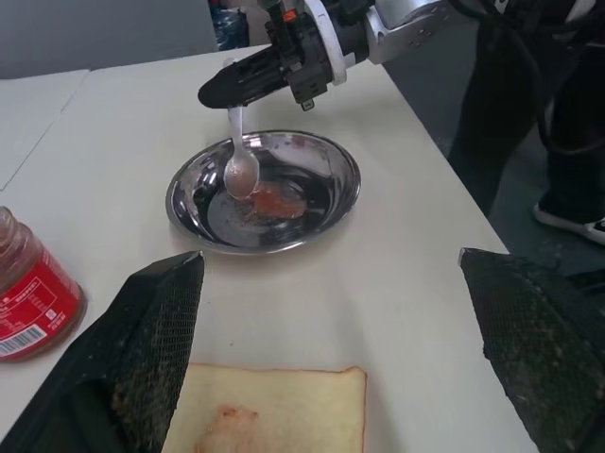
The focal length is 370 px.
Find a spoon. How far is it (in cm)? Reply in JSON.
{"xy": [241, 160], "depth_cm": 30.3}
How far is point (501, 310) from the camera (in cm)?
8.2
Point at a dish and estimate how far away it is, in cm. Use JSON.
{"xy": [312, 189], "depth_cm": 28.9}
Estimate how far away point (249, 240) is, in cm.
26.1
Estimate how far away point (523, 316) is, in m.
0.073
